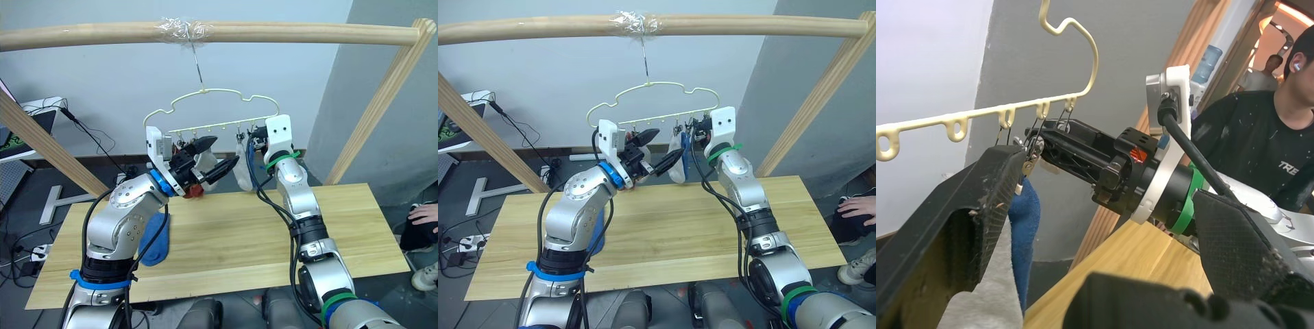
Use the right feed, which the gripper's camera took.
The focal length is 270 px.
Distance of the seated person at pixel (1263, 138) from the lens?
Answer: 0.896 m
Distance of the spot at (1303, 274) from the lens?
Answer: 0.062 m
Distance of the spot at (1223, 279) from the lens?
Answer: 0.084 m
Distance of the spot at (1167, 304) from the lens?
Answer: 0.049 m
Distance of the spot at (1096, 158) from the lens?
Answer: 0.185 m
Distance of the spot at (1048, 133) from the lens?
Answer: 0.187 m
